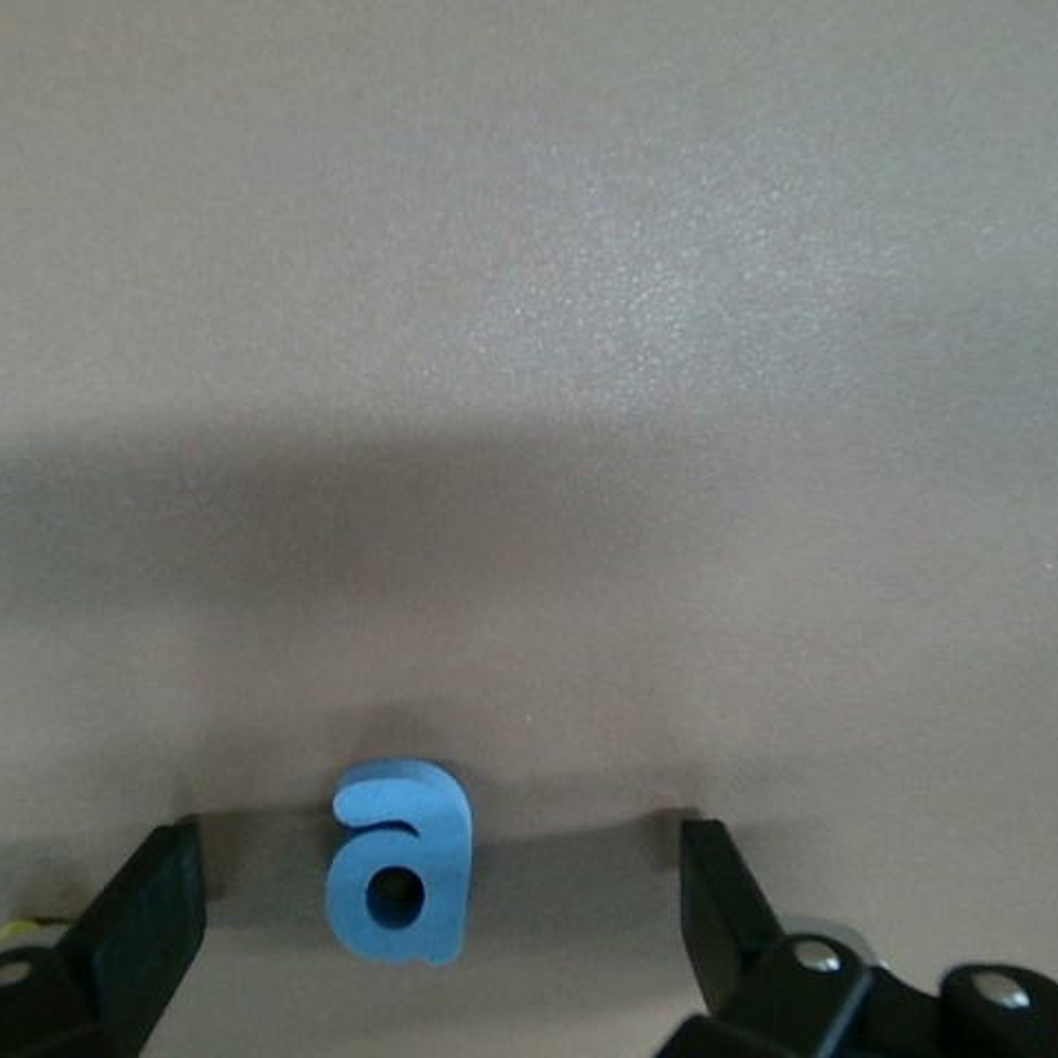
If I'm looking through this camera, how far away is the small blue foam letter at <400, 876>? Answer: around 147 millimeters
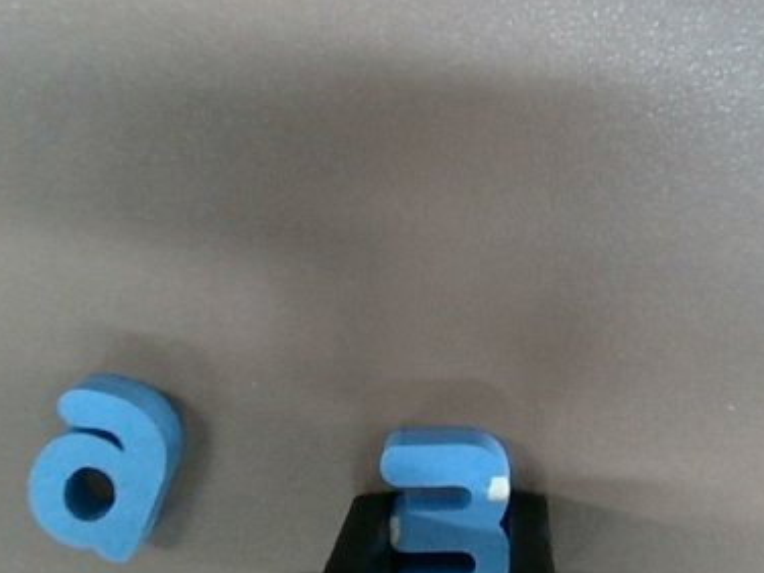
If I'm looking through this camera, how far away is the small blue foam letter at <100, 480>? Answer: around 154 millimeters
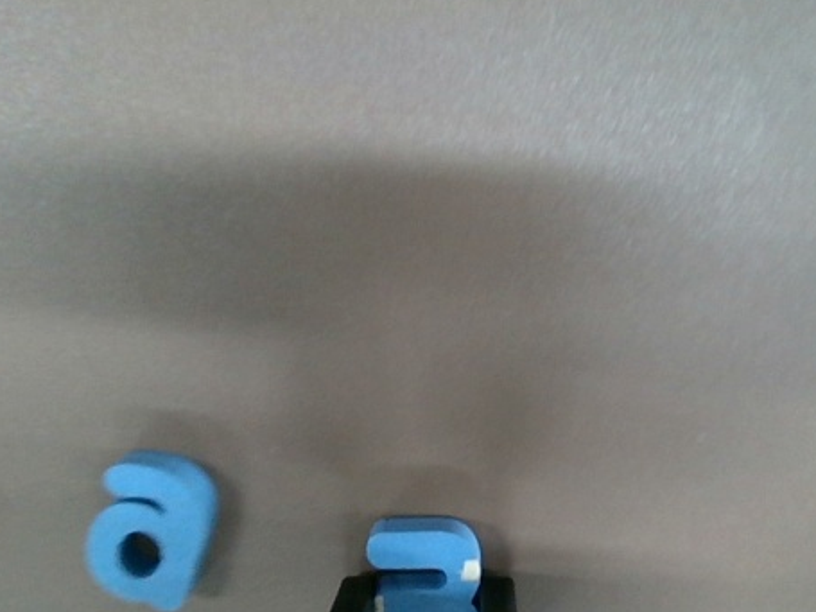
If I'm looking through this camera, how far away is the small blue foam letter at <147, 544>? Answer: around 155 millimeters
